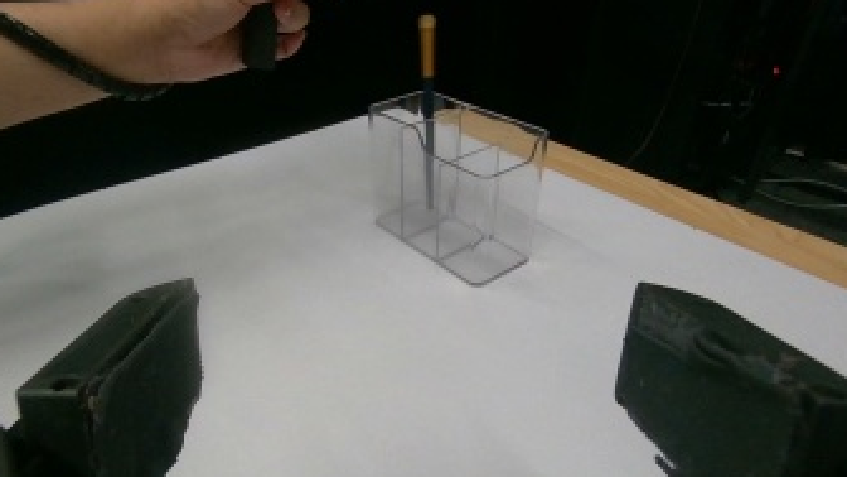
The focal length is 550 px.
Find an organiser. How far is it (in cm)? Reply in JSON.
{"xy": [427, 150], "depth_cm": 38.3}
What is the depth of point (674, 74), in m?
1.31
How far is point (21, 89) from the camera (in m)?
0.32
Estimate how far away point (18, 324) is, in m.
0.39
